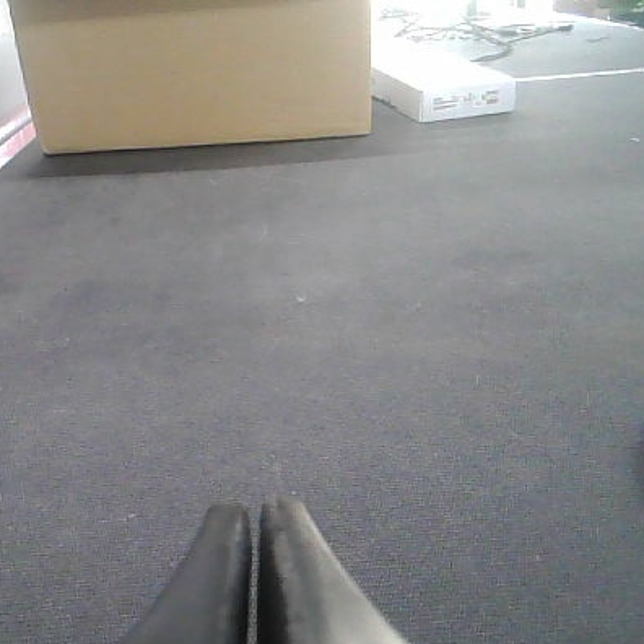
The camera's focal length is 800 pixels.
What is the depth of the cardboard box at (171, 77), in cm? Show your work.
True size ≈ 45.8 cm
Opposite edges: (25, 77), (369, 77)
Size in the image = 369 − 25 = 344 px
Depth = focal length × true size ÷ size in the image = 800 × 45.8 ÷ 344 = 106.5 cm
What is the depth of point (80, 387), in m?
0.507
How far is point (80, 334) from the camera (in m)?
0.579
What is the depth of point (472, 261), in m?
0.651
